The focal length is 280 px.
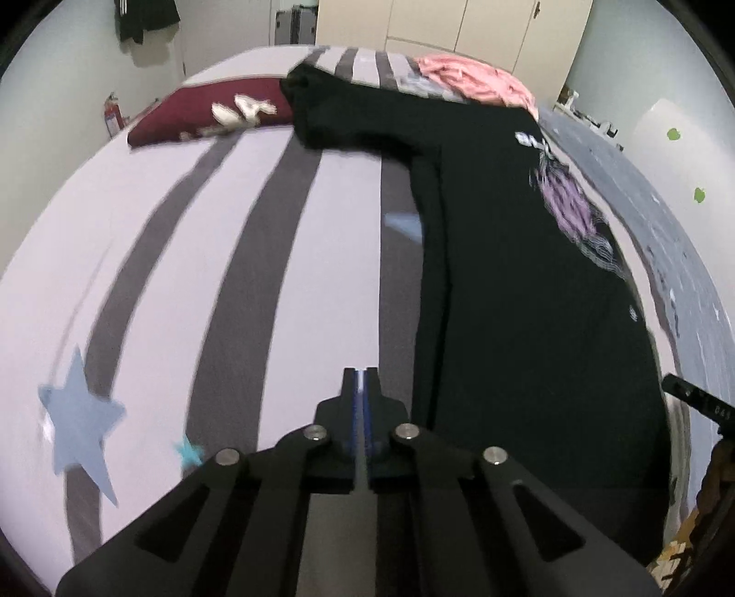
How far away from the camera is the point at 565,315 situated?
0.171 meters

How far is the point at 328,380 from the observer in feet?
0.465

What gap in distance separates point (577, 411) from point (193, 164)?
0.401 metres

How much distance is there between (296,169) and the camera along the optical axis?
23.7 cm

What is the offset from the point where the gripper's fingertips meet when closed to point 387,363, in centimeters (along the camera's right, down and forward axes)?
(1.5, 0.0, 1.9)

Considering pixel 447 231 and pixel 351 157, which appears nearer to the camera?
pixel 447 231

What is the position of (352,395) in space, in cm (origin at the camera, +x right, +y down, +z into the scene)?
(-0.3, 3.6, 10.4)

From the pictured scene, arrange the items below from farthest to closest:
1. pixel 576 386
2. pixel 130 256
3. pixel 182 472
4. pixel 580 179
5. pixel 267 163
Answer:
pixel 580 179
pixel 267 163
pixel 130 256
pixel 576 386
pixel 182 472

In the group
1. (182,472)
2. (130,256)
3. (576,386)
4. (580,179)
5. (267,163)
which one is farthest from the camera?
(580,179)

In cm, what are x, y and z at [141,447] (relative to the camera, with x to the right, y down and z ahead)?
(-11.9, 8.1, 10.4)

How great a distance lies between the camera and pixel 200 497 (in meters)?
0.050

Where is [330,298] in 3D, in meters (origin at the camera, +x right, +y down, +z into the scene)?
(-0.017, -0.001, 0.168)

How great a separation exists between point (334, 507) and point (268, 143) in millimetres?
321

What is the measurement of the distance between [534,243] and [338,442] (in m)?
0.225

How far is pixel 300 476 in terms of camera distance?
0.202 feet

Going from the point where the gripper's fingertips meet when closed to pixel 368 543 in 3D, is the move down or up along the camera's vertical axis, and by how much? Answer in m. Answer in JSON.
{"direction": "down", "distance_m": 0.082}

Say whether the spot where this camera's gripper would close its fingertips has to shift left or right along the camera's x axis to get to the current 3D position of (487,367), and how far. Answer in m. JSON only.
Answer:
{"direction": "right", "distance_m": 0.074}

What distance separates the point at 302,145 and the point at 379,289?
192mm

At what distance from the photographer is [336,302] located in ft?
0.547

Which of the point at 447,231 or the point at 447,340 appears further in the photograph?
the point at 447,231

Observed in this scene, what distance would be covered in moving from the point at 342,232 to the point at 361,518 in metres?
0.179

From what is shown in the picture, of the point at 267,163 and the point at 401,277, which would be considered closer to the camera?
the point at 401,277

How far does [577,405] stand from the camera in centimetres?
13.6

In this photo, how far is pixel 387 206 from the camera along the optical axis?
0.219 metres

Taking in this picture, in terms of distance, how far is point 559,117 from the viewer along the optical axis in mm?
718

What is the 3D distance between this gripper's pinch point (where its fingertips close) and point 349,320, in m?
0.039
